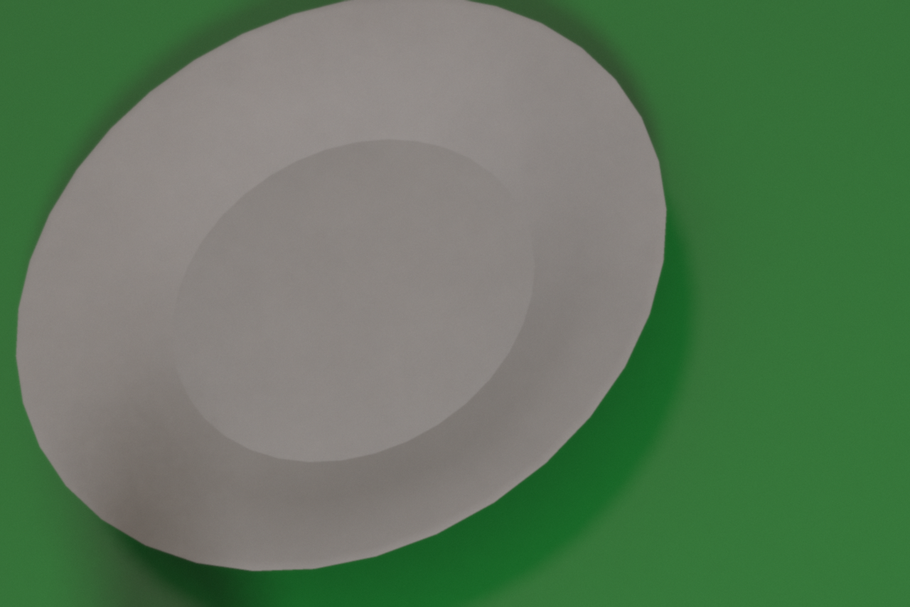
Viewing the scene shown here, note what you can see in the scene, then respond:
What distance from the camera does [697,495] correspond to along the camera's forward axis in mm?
612

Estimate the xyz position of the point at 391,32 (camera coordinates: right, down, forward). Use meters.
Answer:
(-0.021, -0.087, 0.713)

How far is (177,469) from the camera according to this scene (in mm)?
652

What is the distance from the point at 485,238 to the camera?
0.675 meters

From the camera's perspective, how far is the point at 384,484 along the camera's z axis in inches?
24.84

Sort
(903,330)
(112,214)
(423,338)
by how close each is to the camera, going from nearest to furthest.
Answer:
(903,330), (423,338), (112,214)

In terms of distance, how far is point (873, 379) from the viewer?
2.022 ft

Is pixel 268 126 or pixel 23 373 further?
pixel 268 126

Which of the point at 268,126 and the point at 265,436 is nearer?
the point at 265,436

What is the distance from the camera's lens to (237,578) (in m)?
0.639

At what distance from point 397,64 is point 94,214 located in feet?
0.354

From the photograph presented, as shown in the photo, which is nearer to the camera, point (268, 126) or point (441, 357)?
point (441, 357)

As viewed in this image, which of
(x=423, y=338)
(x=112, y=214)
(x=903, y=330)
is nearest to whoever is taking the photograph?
(x=903, y=330)

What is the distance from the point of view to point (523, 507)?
626mm

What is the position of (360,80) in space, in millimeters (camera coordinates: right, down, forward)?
(-30, -72, 714)

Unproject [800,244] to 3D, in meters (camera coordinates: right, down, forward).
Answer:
(0.101, -0.017, 0.647)

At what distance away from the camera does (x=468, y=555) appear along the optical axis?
2.042 ft

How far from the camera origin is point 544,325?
25.52 inches

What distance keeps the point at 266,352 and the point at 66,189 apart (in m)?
0.091

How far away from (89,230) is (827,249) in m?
0.233

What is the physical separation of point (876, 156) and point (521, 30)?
118 millimetres

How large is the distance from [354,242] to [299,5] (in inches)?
4.29

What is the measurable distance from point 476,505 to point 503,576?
0.082 feet
